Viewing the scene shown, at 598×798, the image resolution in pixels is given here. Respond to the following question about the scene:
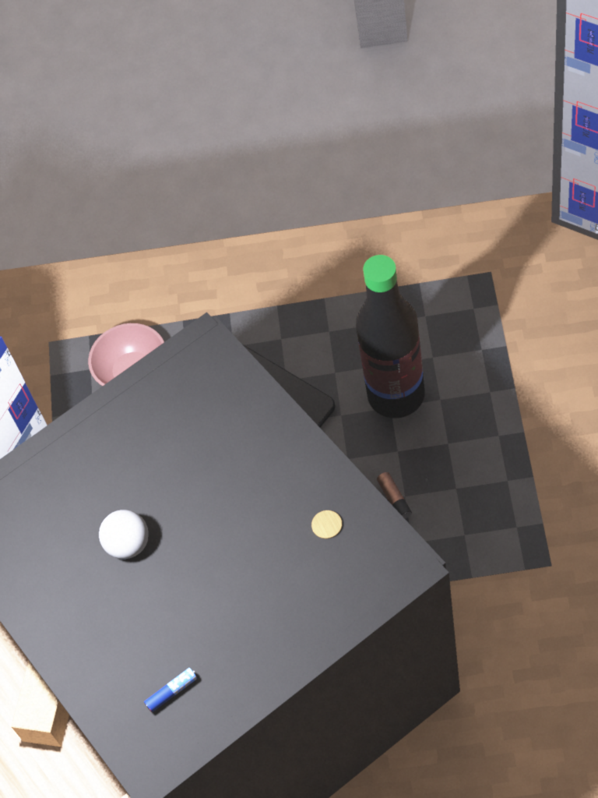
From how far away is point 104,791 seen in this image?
1406 mm

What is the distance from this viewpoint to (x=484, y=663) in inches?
62.24

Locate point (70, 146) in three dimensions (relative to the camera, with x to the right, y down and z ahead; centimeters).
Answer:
(-42.1, -46.4, 308.0)

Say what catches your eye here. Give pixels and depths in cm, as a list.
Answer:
- battery (170, 690): 129.8 cm
- coin (326, 524): 136.1 cm

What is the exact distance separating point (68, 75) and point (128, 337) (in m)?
1.503

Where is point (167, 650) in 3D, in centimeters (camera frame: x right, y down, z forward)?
(-10.4, 19.9, 132.6)

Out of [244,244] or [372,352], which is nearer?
[372,352]

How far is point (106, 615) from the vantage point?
1347 millimetres

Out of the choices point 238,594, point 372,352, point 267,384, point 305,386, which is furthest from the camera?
point 305,386

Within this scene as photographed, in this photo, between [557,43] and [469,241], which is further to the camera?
[469,241]

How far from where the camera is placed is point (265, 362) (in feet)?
5.784

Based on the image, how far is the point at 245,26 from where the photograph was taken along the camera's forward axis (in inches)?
125.05

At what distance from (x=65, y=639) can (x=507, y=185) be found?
1.768 meters

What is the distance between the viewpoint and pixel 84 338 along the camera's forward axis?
181.4 cm

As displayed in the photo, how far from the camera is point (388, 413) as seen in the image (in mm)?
1715

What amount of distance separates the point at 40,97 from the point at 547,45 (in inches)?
37.35

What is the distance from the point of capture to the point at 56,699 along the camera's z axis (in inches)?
55.48

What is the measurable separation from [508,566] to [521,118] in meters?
1.531
